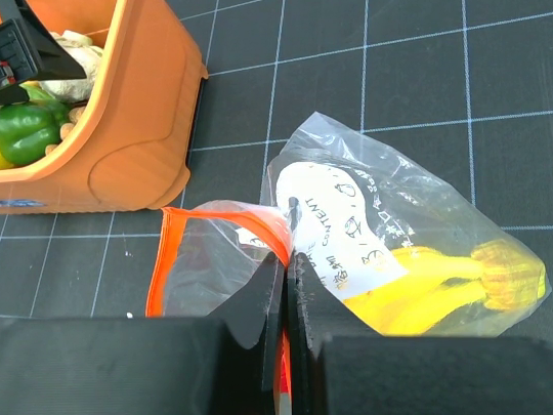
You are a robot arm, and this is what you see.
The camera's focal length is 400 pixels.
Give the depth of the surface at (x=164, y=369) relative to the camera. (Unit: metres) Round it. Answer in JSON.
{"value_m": 0.04}
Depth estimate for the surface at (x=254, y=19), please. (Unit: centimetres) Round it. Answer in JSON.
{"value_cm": 53}
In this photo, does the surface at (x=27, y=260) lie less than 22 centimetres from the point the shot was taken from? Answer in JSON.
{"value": false}
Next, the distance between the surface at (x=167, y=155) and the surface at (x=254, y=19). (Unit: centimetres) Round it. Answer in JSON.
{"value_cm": 23}
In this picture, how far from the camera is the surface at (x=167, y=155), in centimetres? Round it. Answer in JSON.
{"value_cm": 44}
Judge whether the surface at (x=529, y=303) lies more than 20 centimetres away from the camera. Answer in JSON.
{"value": true}
